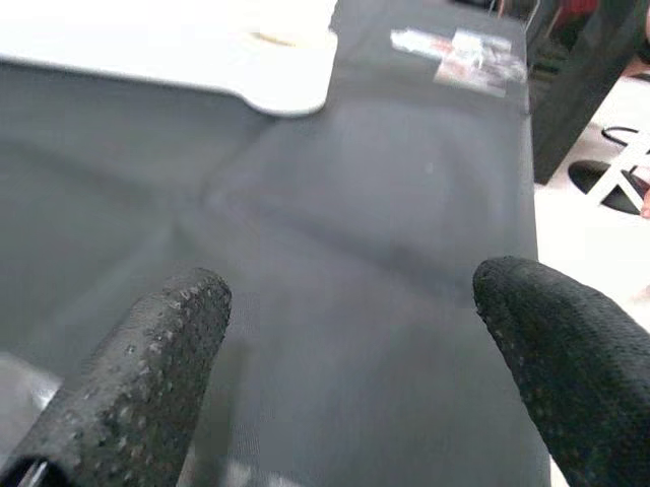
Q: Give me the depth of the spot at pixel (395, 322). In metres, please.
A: 0.174
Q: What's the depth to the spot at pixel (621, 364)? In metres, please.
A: 0.061
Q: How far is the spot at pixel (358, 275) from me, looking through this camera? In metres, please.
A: 0.190
